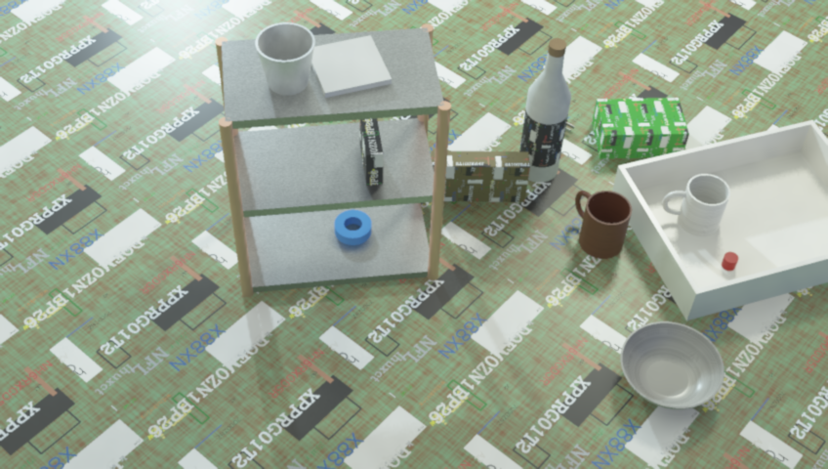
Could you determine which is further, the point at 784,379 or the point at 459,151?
the point at 459,151

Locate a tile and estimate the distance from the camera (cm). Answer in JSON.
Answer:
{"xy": [349, 66], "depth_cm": 173.2}

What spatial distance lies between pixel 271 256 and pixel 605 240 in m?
0.575

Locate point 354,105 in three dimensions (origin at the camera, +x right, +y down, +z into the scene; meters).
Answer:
(-0.086, -0.188, 1.695)

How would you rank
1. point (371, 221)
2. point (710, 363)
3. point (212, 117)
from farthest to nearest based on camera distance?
point (212, 117)
point (371, 221)
point (710, 363)

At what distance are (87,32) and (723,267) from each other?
134.3 cm

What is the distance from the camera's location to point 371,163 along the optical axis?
1.819 metres

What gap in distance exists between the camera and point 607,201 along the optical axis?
2.043m

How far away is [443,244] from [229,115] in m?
0.531

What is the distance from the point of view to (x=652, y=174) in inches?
83.74

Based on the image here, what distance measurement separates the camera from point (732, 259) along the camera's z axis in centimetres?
202.0

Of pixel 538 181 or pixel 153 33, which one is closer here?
pixel 538 181

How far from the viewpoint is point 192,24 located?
7.920 ft

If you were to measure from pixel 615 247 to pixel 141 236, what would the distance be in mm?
829

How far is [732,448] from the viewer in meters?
1.810

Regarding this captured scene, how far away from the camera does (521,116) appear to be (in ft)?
7.444

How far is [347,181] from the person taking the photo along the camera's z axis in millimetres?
1862

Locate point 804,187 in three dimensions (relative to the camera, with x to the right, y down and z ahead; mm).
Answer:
(724, -88, 2167)
